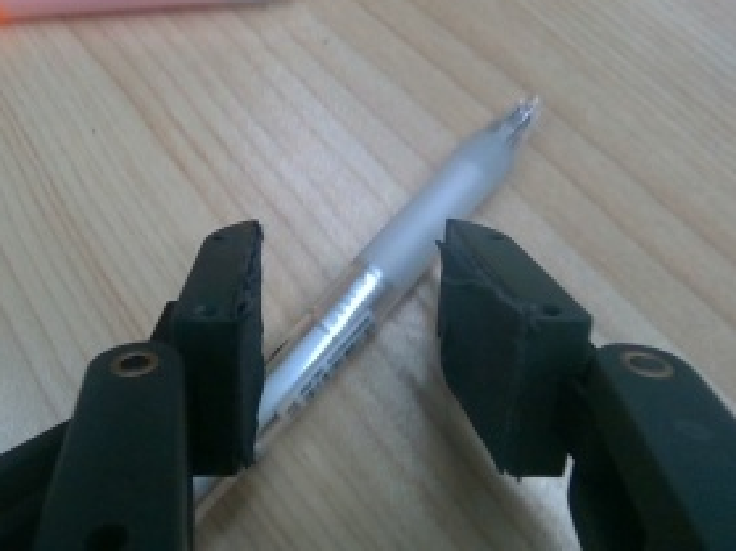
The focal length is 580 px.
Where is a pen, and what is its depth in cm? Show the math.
Position in the image: (391, 264)
Opposite edges: (364, 247), (408, 286)
Apparent span = sqrt((408 - 364)**2 + (286 - 247)**2) = 59 px
Real span ~ 1.1 cm
Depth = focal length * real span / apparent span = 580 * 1.1 / 59 = 10.8 cm
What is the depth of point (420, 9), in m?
0.148
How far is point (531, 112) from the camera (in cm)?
12.9
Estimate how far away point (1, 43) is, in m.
0.158
